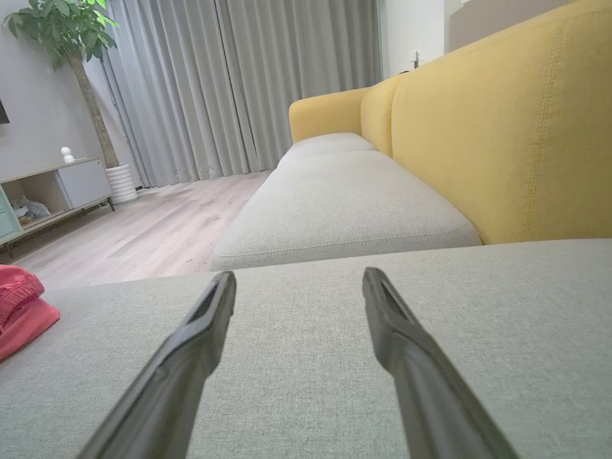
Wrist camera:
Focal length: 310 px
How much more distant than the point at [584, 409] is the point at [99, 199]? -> 2.51 m
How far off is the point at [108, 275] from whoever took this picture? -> 1.50 m
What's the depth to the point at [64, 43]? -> 2.69 m
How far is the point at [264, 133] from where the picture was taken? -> 3.66 m
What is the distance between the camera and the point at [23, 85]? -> 2.49 m
